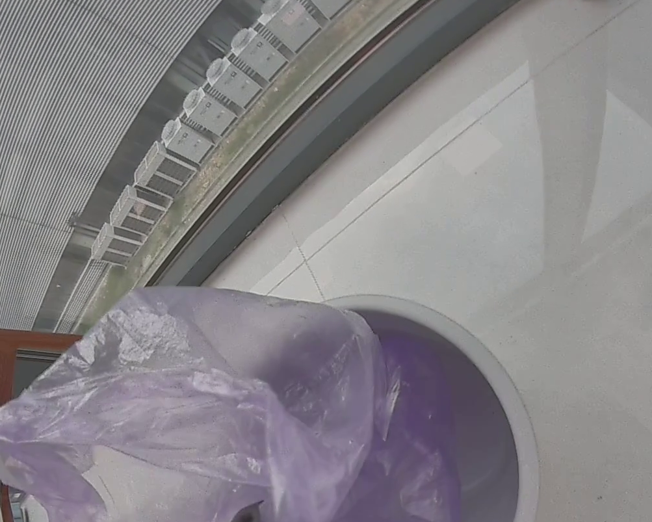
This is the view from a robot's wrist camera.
**distance from camera to the surface at <494, 109>? (in inches)**
17.3

**Let me know the depth of the surface at <466, 99>. (in inches)**
18.4

**Estimate how far from the lens the surface at <307, 43> is. (in inches)**
20.0

**Where along the depth axis is the surface at <274, 184>, counting from the camera? (in inches)**
22.7

**How far are the surface at <466, 99> and the surface at <274, 184> from each other? (in inches)**
12.9

**What's the length of the vector from the surface at <282, 179> to the surface at <494, 109>? (in inches)**
13.4

**Along the viewing direction, how far away is the surface at <537, 354>? (in inches)**
13.0

